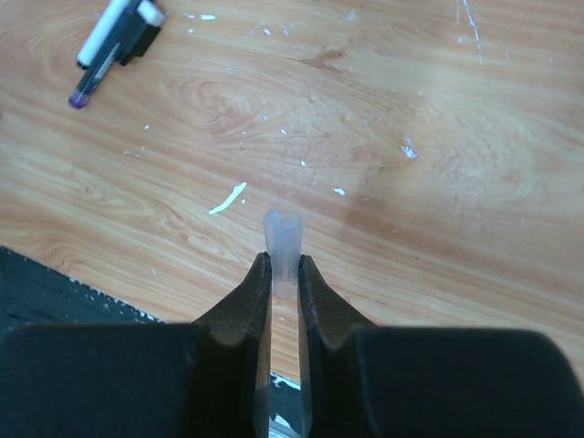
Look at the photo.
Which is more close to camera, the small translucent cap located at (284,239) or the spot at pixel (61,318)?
small translucent cap located at (284,239)
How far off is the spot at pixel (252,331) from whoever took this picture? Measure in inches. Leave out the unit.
2.9
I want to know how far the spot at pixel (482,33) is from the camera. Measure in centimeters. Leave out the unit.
16.3
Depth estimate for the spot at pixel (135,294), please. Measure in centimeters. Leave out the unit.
27.1
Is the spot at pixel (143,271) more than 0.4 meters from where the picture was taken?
no
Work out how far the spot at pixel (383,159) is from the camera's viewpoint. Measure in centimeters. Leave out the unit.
19.0
